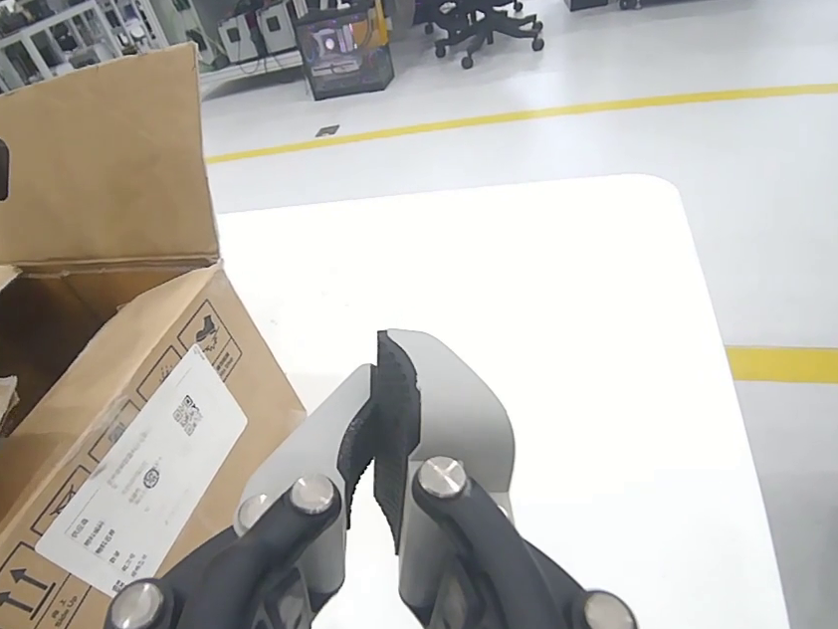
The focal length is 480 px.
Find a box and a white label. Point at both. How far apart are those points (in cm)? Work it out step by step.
Box: pixel (98, 286), depth: about 33.5 cm
White label: pixel (128, 512), depth: about 24.1 cm
Difference in the image plane: about 15.1 cm
Depth difference = 33.5 - 24.1 = 9.4 cm
Straight-line distance = sqrt(difference in the image plane^2 + depth difference^2) = sqrt(15.1^2 + 9.4^2) = 17.8 cm
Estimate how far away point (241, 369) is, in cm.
31.3
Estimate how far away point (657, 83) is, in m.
1.976
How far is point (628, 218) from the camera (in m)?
0.473
